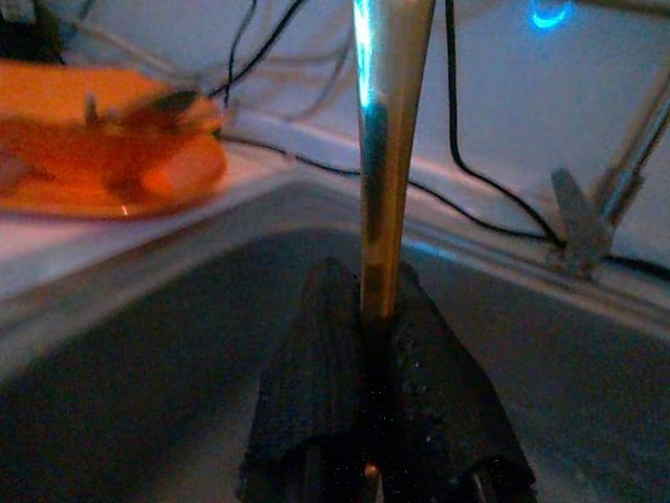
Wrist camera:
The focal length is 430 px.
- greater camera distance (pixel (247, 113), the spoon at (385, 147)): pixel (247, 113)
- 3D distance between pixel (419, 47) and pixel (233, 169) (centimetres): 36.2
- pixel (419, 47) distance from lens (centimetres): 6.1
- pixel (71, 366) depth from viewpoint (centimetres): 18.9
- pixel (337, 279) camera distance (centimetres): 8.0
